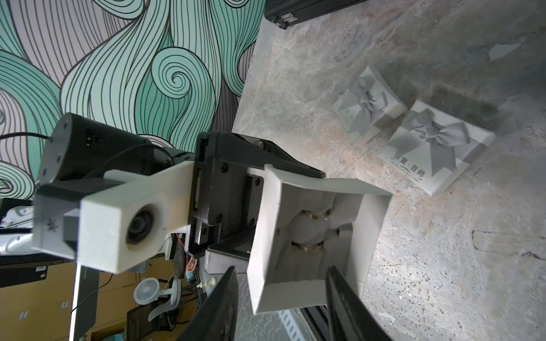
1. Give me the depth of the spot at pixel column 187, row 116.
A. 132.3 cm
B. 64.6 cm
C. 271.1 cm
D. 31.5 cm
B. 64.6 cm
2. Estimate the real-world distance between the small white open cardboard box at column 373, row 235 and the spot at pixel column 252, row 158.
A. 2.7 cm
B. 4.0 cm
C. 6.0 cm
D. 9.0 cm
D. 9.0 cm
3. Between the spot at pixel column 457, row 245 and the spot at pixel column 320, row 102, what's the distance?
A. 42.0 cm
B. 27.9 cm
B. 27.9 cm
